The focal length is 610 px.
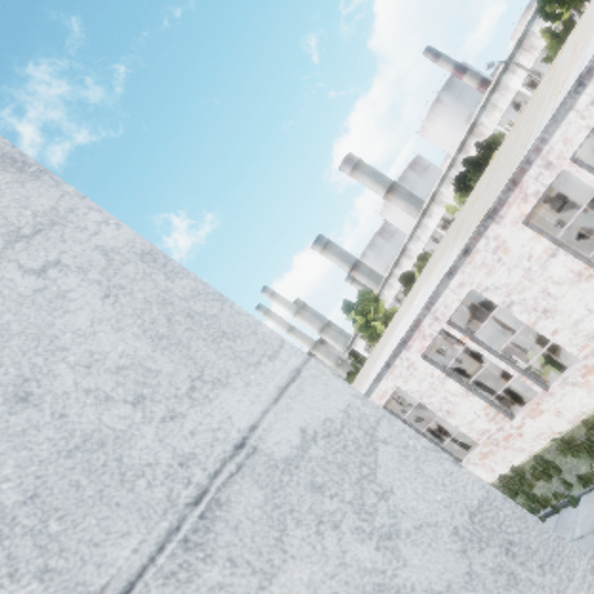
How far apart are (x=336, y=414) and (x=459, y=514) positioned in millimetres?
405

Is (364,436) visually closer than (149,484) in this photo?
No

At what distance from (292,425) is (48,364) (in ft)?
2.04

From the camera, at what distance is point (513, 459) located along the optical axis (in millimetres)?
18571

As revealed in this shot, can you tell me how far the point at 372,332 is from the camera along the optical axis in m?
46.1

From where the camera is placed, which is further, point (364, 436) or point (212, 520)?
point (364, 436)

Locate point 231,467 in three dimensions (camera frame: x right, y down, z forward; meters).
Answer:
(-0.15, 0.40, 1.56)

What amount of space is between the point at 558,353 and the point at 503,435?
11.0ft

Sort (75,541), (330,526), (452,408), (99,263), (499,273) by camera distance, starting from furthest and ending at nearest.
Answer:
(452,408)
(499,273)
(99,263)
(330,526)
(75,541)

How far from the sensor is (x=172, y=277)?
5.95ft

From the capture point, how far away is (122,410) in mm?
1587

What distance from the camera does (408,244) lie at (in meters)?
63.5

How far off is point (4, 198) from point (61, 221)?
17cm

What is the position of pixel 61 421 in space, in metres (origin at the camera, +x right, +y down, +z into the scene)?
(-0.54, 0.28, 1.55)

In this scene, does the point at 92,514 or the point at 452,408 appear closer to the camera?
the point at 92,514

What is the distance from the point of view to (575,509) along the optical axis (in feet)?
42.7

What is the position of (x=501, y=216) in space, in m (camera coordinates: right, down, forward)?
(4.55, -1.81, 12.88)

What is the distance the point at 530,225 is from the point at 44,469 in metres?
12.7

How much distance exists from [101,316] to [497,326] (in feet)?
64.7

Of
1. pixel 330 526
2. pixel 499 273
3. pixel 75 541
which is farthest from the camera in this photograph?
pixel 499 273

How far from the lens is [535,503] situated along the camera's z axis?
47.7 ft

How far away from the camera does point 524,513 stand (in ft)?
5.37

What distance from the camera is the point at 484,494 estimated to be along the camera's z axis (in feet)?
5.39
